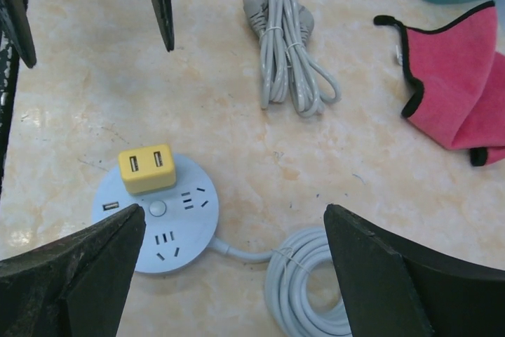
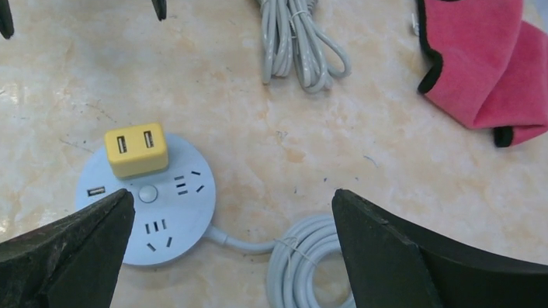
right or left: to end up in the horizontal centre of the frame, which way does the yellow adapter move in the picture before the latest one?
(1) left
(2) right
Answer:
2
